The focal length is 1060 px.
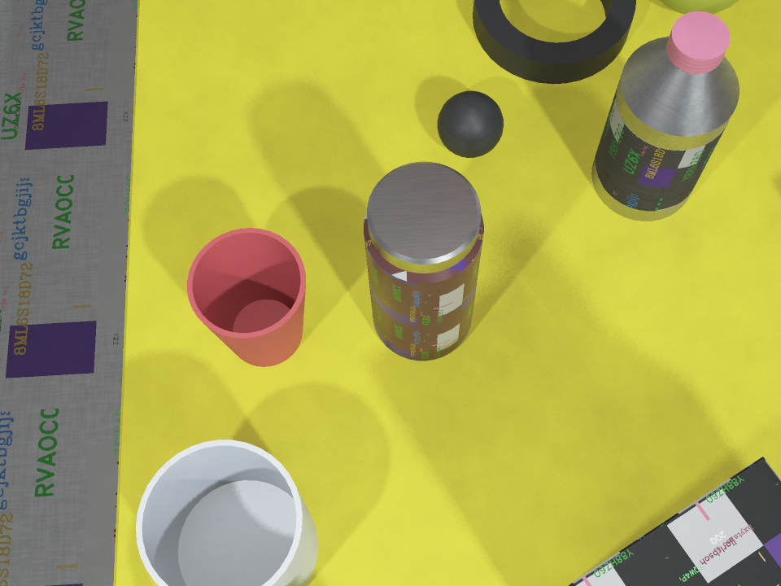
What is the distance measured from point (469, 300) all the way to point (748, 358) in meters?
0.187

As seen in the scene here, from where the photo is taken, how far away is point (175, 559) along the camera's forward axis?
1.942 ft

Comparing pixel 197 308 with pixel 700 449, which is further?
pixel 700 449

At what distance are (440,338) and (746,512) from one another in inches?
8.54

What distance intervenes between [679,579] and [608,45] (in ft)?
1.284

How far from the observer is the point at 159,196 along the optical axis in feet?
2.269

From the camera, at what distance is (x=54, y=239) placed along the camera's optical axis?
1352 mm

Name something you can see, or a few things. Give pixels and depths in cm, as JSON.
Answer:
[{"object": "ball", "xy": [470, 124], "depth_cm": 66.1}, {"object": "jar", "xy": [423, 258], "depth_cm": 50.8}]

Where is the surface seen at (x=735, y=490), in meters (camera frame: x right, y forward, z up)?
(0.144, 0.439, -0.082)

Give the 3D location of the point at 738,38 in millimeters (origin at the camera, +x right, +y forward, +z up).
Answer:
(239, 727, 175)

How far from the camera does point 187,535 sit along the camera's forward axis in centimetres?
60.5

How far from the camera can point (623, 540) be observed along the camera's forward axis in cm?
60.3

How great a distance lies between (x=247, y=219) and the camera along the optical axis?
68.4cm

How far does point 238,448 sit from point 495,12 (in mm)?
350

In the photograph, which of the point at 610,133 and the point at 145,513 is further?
the point at 610,133

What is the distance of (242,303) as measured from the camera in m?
0.653

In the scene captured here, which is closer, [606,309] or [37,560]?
[606,309]

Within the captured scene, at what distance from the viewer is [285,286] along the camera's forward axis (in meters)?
0.633
